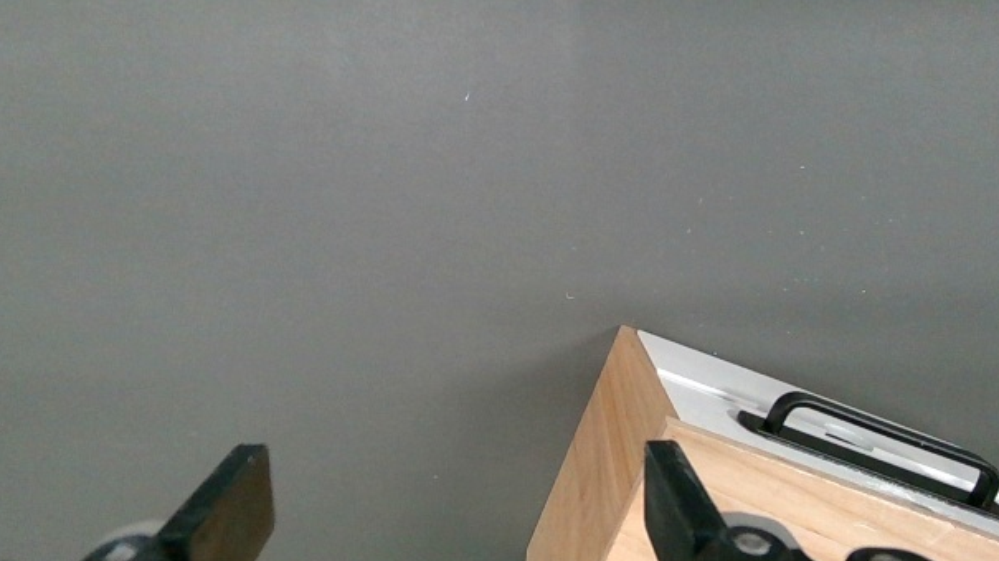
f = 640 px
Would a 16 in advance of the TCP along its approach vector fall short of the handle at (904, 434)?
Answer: nope
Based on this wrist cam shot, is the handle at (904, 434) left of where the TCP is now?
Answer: nope
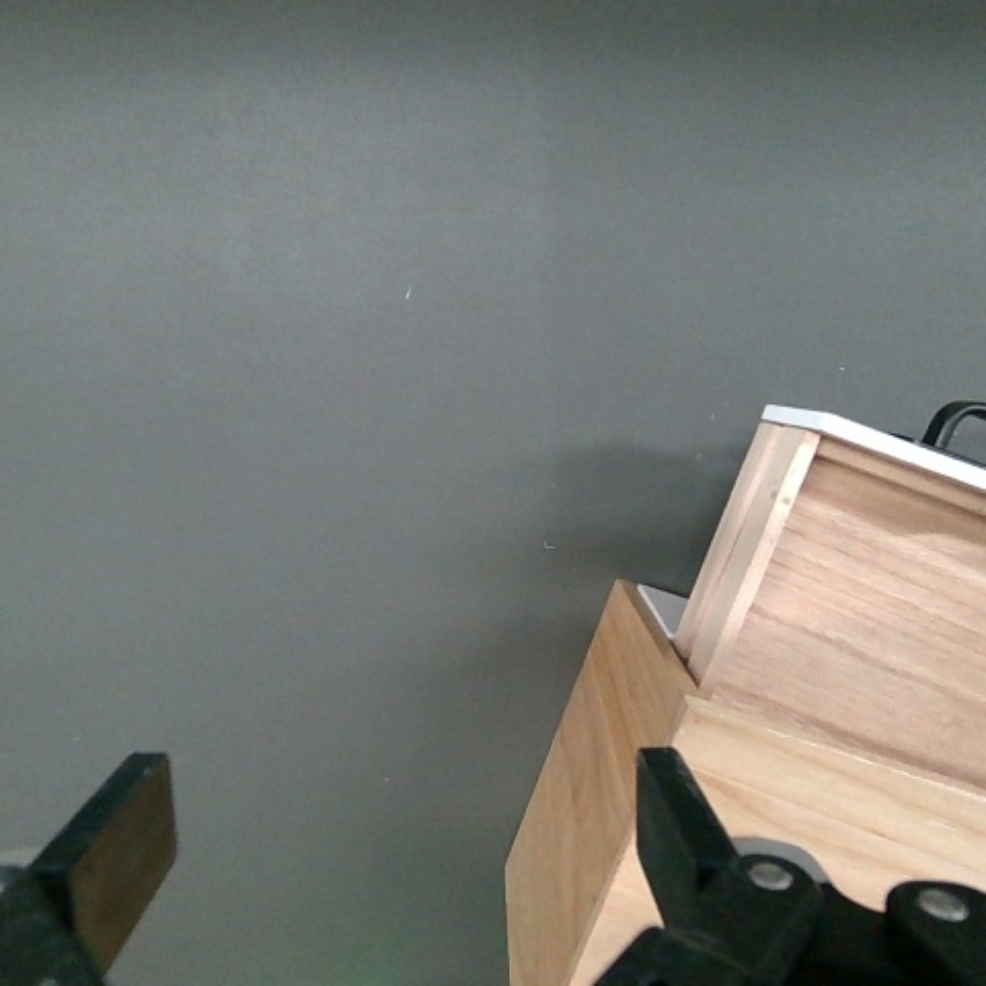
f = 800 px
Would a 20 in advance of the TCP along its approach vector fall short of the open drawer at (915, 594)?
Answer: nope
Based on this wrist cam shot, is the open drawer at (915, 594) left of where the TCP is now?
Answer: nope
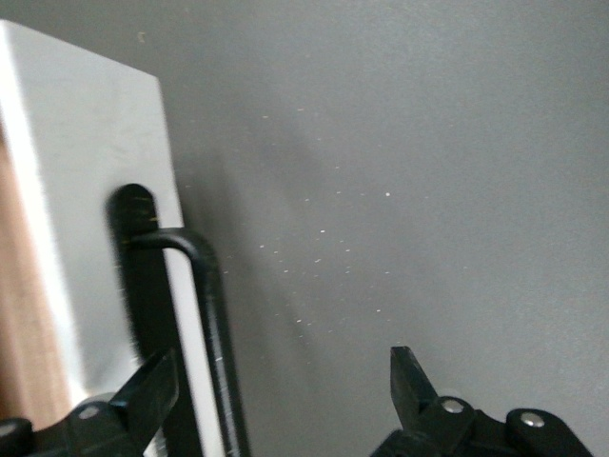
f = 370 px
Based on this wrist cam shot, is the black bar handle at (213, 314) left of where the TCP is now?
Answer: yep
